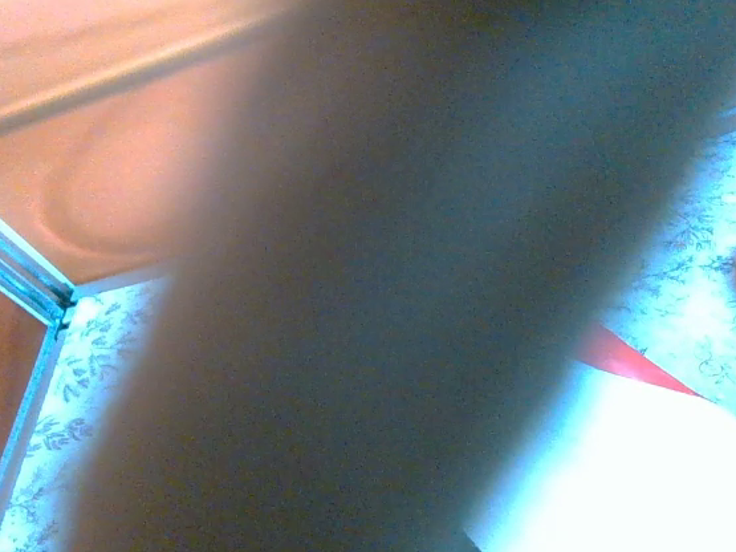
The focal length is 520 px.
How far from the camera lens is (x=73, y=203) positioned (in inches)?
19.38

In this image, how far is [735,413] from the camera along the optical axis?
30.6 cm

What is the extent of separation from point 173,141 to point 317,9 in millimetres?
173

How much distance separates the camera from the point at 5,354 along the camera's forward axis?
51.1 centimetres

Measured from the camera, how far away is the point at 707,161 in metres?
0.423

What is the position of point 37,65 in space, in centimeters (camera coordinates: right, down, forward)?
(-25.7, -16.3, 38.8)

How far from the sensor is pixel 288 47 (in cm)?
40.0

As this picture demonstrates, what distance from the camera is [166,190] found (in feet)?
1.612

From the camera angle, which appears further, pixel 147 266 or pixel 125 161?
pixel 147 266

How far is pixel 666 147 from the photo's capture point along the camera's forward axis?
0.440 m

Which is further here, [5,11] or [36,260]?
[36,260]

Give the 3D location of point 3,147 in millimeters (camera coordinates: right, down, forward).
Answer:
(-319, -112, 438)

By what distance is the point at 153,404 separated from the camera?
1.313ft

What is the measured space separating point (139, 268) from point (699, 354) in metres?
0.506

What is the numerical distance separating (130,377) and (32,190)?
206mm

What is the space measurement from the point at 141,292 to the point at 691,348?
46.5 cm

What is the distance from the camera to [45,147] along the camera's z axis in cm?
44.3

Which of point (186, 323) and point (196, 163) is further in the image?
point (196, 163)

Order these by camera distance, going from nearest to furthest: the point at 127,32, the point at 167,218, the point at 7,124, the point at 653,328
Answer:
the point at 653,328 → the point at 127,32 → the point at 7,124 → the point at 167,218

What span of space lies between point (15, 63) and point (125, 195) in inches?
5.62

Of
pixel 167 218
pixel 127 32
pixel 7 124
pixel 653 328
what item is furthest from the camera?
pixel 167 218

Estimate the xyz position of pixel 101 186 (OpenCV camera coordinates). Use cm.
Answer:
(-25.3, -8.5, 48.1)

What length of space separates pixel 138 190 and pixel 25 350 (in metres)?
0.219
